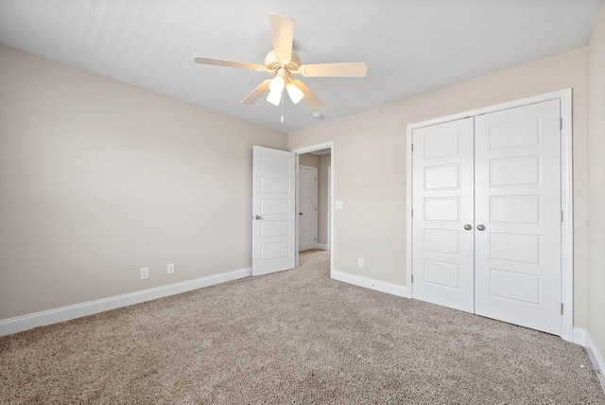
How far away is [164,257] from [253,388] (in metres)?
2.20

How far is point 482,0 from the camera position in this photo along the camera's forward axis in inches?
64.6

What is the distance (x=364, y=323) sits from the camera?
2439 mm

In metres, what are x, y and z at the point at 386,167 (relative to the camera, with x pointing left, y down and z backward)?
(-1.11, -0.47, -3.35)

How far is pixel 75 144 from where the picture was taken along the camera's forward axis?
2523 mm

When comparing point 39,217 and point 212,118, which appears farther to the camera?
point 212,118

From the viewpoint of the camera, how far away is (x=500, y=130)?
2492 millimetres

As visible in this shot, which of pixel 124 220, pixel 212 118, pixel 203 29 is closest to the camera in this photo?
pixel 203 29

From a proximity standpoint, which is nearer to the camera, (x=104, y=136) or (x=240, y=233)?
(x=104, y=136)

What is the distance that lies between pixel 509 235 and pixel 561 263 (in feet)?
1.35

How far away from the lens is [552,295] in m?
2.23

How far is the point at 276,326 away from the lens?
236cm

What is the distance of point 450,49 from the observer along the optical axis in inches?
85.0

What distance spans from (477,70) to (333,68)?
1703mm

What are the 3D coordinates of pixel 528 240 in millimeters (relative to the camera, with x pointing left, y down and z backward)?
(-2095, 354, -2336)

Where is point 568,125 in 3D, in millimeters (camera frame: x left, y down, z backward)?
(-2269, -657, -2152)

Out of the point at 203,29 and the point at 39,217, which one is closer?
the point at 203,29

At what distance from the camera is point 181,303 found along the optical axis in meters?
2.92

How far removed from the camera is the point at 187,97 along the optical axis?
10.5ft

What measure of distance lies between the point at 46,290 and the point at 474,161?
14.4 feet

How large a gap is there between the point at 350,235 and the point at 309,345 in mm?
1960

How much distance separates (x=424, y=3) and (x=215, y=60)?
1.44 m

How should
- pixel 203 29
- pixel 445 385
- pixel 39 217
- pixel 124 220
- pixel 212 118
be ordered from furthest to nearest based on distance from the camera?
pixel 212 118
pixel 124 220
pixel 39 217
pixel 203 29
pixel 445 385
